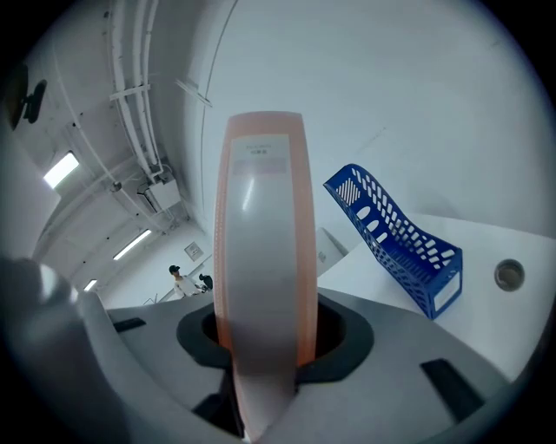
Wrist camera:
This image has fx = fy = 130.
Camera distance of the surface at column 177, row 229? In mm, please.

4543 mm.

Distance of the surface at column 259, row 159 from the lens? In mm, please.

75 mm.

Compute the depth of the surface at column 278, row 135 in camera coordinates. In mm, please.

79 mm.

Camera distance of the surface at column 354, row 174? In mm, please.

305 mm.

What's the distance to the surface at column 274, row 249 from the camera position? In mm, please.

66 mm.

